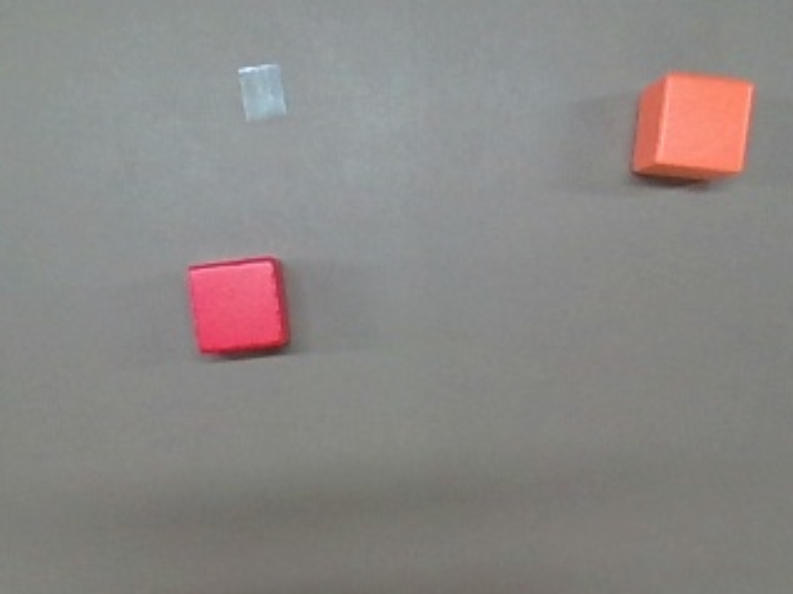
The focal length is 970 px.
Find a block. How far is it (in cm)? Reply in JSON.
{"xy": [694, 118], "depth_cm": 52.8}
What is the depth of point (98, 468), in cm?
59.7
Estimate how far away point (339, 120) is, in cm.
56.7
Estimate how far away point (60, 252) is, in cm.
57.6
